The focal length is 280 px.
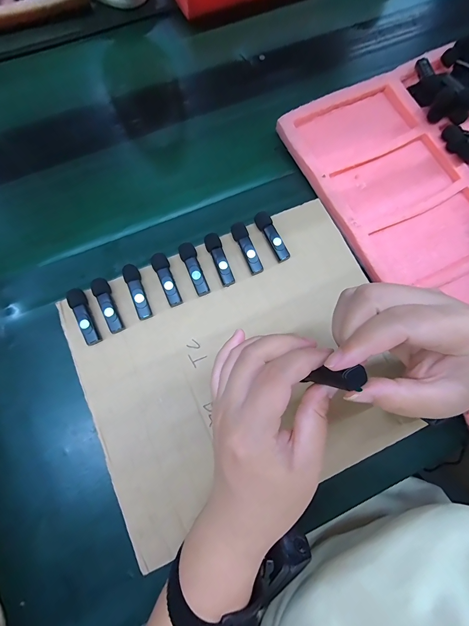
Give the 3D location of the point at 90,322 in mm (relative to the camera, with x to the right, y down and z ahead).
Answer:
(-159, 10, 313)

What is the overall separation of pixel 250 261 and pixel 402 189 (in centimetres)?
24.5

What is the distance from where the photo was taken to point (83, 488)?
315 mm

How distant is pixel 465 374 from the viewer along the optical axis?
15.7cm

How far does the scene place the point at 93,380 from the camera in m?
0.307

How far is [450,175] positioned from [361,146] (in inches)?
5.05

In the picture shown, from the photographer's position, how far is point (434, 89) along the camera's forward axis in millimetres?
390

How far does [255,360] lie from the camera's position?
0.581 feet

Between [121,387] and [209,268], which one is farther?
[209,268]

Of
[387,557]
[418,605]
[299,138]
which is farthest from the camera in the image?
[299,138]

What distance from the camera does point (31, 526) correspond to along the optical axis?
11.91 inches

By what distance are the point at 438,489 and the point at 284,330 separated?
0.305m

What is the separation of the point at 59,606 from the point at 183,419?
0.214 metres

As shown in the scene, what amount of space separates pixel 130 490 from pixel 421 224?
0.468 m

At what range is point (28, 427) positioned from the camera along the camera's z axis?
32.0 cm

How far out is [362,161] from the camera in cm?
39.1

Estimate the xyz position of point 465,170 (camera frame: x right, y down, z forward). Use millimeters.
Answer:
(316, -195, 387)

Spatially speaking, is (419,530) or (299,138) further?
(299,138)

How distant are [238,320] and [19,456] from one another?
11.25 inches

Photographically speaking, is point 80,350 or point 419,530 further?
point 80,350

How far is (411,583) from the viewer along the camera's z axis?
0.197 metres

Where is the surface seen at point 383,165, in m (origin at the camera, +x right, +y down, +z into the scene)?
(0.206, -0.205, 0.393)

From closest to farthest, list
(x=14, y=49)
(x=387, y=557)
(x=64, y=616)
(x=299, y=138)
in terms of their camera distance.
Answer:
1. (x=387, y=557)
2. (x=64, y=616)
3. (x=299, y=138)
4. (x=14, y=49)
